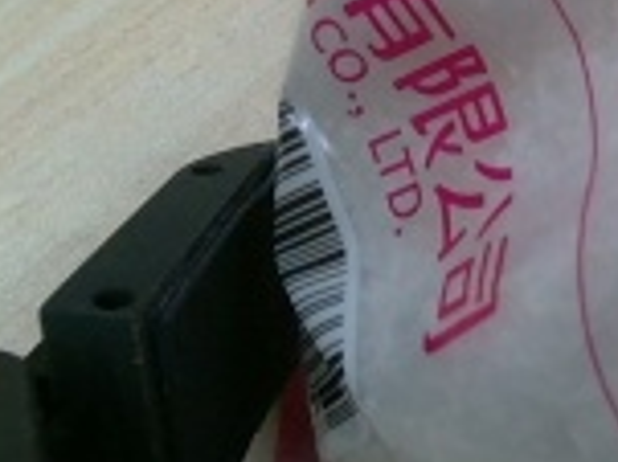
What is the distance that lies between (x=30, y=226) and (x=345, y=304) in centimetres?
5.8

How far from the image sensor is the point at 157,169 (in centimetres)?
11.9

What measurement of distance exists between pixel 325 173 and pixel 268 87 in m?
0.05

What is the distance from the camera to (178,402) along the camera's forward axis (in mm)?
69

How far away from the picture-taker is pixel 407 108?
7.3 cm

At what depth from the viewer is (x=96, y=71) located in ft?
0.41

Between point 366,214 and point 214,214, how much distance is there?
1.3 cm

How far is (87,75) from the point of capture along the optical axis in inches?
4.94

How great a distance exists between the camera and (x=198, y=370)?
71mm

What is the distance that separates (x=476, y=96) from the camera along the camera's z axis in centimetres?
6.9

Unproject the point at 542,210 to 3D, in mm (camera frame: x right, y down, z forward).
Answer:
(16, -1, 61)

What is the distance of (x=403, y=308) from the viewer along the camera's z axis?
0.07m

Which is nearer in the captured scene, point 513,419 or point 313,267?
point 513,419

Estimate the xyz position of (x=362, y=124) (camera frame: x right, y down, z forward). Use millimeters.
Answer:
(5, -9, 75)

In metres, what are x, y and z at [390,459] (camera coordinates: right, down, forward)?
(0.006, 0.017, 0.065)

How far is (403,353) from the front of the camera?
0.217 feet

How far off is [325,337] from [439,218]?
0.045 feet
